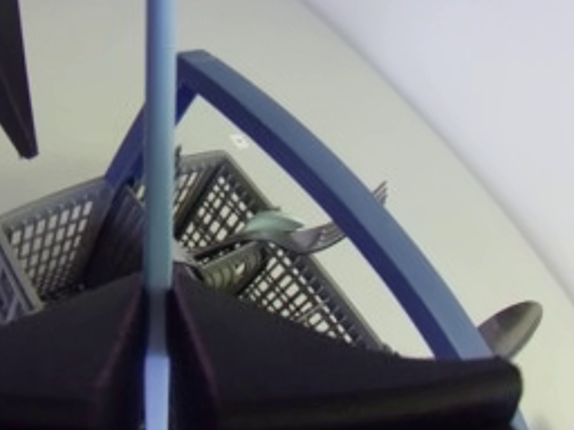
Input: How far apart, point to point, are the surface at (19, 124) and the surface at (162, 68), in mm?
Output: 95
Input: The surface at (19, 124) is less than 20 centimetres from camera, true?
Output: Yes
